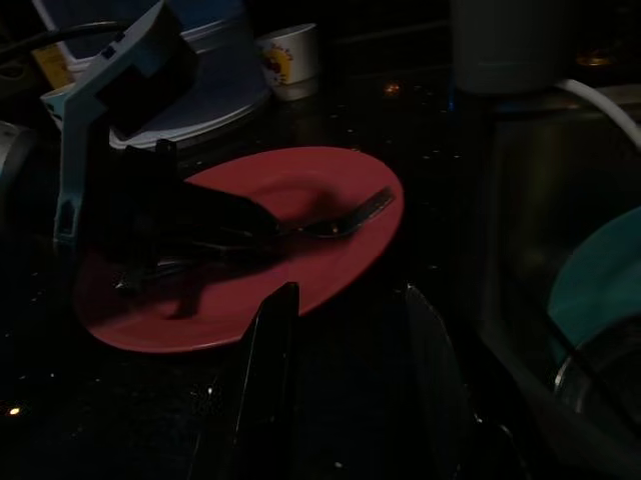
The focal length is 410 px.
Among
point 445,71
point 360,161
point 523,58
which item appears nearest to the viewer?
point 360,161

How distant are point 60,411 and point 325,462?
0.449 ft

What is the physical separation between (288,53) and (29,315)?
42.8 centimetres

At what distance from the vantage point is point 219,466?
6.0 centimetres

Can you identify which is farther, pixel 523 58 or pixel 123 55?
pixel 523 58

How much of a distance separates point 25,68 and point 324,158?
1.969 ft

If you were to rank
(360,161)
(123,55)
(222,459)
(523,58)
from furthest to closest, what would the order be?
(523,58)
(360,161)
(123,55)
(222,459)

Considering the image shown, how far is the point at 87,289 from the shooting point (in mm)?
251

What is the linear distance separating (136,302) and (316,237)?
117 mm

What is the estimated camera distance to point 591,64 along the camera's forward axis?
42.2 centimetres

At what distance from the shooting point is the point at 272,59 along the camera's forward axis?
1.788 feet

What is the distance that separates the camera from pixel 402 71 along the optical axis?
562 millimetres

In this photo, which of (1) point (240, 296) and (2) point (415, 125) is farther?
(2) point (415, 125)

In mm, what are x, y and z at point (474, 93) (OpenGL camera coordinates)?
(165, 149, -430)

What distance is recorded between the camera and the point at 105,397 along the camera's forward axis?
19.5 centimetres

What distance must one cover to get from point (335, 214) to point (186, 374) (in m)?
0.138

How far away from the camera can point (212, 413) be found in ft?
0.229

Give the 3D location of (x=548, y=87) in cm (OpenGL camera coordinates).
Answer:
(23.3, 14.8, -40.9)

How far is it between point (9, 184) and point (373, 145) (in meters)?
0.282

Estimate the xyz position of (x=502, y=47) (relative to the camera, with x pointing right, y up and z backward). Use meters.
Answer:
(0.176, 0.179, -0.389)

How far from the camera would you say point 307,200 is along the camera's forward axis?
0.306m

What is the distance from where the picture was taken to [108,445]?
173mm

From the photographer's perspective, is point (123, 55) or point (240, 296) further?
point (240, 296)
